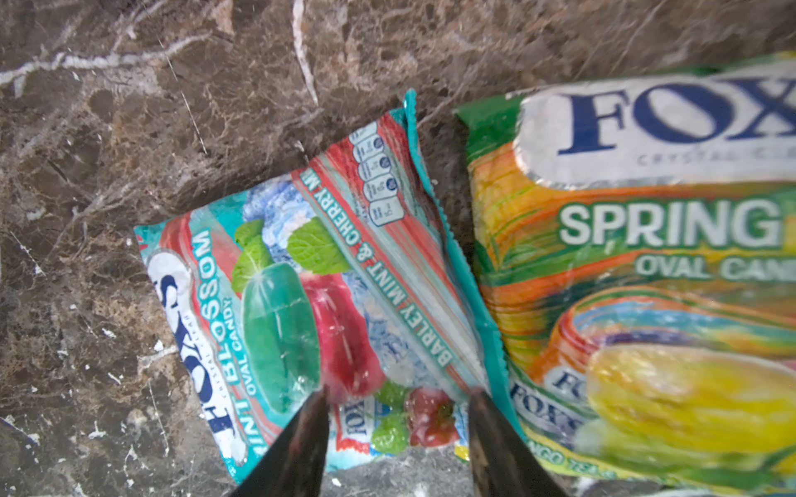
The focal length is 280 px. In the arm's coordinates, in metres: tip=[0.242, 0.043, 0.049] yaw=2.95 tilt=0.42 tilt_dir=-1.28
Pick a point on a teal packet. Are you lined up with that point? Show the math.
Teal packet: at (302, 280)
Going straight down, the gripper lands at: (395, 400)
Offset right in the image ≈ -0.034 m
Offset up in the image ≈ 0.038 m
Image right, in the arm's axes = (cos(yaw), sin(yaw)) = (cos(2.95), sin(2.95)) = (-0.982, 0.190)
Image up, in the arm's axes = (-sin(yaw), cos(yaw)) = (-0.190, -0.982)
Move = offset right × image right + offset up × image up = -0.034 × (-0.982, 0.190) + 0.038 × (-0.190, -0.982) = (0.026, -0.044) m
Goal = tip + move = (0.242, 0.043) + (0.026, -0.044) = (0.268, -0.001) m
Length of the move = √(0.026² + (-0.044)²) = 0.051 m
Lined up (within 0.02 m)? 0.051 ≥ 0.02, so no
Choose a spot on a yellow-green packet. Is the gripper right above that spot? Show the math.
Yellow-green packet: at (646, 258)
Going straight down, the gripper lands at: (395, 400)
Offset right in the image ≈ 0.069 m
Offset up in the image ≈ 0.049 m
Image right, in the arm's axes = (cos(yaw), sin(yaw)) = (cos(2.95), sin(2.95)) = (-0.982, 0.190)
Image up, in the arm's axes = (-sin(yaw), cos(yaw)) = (-0.190, -0.982)
Move = offset right × image right + offset up × image up = 0.069 × (-0.982, 0.190) + 0.049 × (-0.190, -0.982) = (-0.077, -0.035) m
Goal = tip + move = (0.242, 0.043) + (-0.077, -0.035) = (0.165, 0.008) m
Length of the move = √((-0.077)² + (-0.035)²) = 0.085 m
Lined up (within 0.02 m)? 0.085 ≥ 0.02, so no
